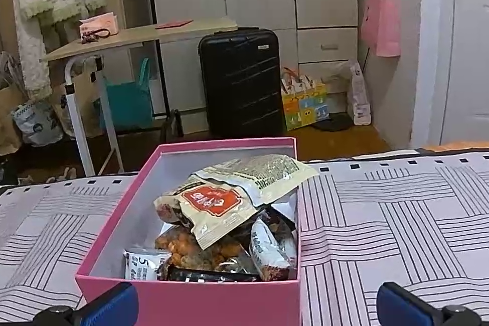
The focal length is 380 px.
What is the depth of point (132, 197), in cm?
45.4
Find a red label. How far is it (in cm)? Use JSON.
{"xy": [216, 202], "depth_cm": 37.6}
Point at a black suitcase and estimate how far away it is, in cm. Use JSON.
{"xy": [238, 61], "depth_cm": 160.8}
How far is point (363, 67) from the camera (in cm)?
188.1
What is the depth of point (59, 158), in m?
1.695
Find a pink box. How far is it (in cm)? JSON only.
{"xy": [219, 319], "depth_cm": 31.8}
